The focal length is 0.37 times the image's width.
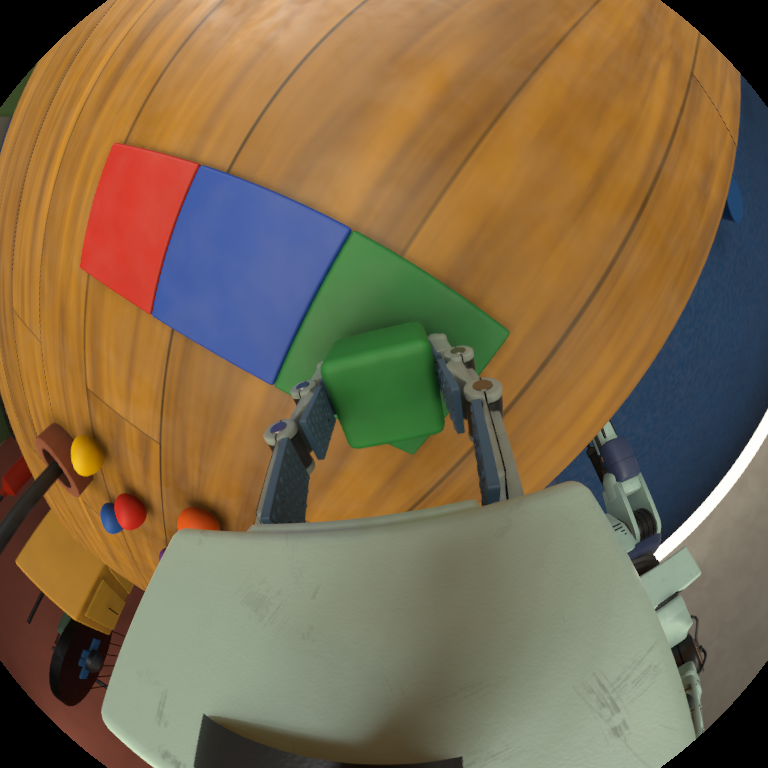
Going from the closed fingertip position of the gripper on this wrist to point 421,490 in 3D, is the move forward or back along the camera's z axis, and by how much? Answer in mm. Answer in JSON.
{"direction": "forward", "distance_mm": 97}

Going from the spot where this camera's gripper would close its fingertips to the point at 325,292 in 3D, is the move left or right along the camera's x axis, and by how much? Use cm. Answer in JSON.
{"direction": "left", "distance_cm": 3.8}

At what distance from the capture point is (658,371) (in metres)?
1.128

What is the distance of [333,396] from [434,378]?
0.054 m

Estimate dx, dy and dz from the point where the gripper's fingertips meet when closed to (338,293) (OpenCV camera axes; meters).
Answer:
(-0.030, -0.054, 0.007)

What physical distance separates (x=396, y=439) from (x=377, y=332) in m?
0.064

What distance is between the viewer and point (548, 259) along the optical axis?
16.7 cm

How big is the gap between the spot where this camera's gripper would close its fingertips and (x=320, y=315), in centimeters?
6.1

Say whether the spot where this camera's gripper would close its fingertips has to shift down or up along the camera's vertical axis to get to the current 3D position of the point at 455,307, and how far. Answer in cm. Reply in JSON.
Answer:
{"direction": "up", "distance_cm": 4.6}

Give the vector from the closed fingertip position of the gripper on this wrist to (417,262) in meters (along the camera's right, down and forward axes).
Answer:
(0.022, -0.075, 0.003)

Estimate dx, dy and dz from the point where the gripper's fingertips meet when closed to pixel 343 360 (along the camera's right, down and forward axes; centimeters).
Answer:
(-2.1, -0.8, -2.6)

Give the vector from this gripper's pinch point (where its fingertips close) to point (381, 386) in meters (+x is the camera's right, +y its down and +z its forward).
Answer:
(-0.001, 0.006, -0.023)

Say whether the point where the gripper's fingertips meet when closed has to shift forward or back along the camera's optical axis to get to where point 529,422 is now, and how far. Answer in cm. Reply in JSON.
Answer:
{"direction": "forward", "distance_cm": 6.0}

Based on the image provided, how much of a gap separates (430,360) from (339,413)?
0.189ft

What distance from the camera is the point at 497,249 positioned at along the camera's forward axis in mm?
167

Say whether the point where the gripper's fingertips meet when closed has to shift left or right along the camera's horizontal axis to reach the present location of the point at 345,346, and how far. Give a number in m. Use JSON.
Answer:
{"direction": "left", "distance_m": 0.022}

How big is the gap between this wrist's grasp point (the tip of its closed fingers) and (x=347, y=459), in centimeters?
11.2

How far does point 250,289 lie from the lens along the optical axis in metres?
0.175

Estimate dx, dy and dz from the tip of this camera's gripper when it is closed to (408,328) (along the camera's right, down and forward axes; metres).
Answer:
(0.014, -0.027, -0.010)

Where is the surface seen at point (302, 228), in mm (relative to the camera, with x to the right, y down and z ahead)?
(-52, -99, 157)
